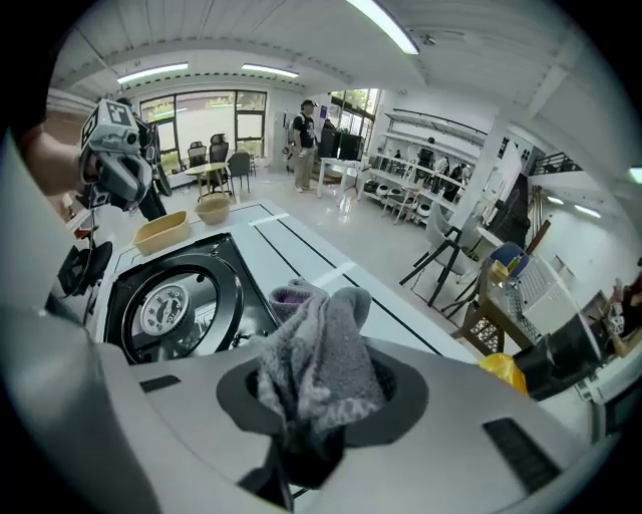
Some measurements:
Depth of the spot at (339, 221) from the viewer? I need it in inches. The depth is 91.9 in.
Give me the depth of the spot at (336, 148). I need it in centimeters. Around 239.6 cm.
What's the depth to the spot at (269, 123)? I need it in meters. I'd say 3.548 m.
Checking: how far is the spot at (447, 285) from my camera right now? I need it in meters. I'd estimate 1.512 m.
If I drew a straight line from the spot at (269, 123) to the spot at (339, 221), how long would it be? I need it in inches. My estimate is 164.1 in.
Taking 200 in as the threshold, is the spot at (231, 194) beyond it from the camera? No
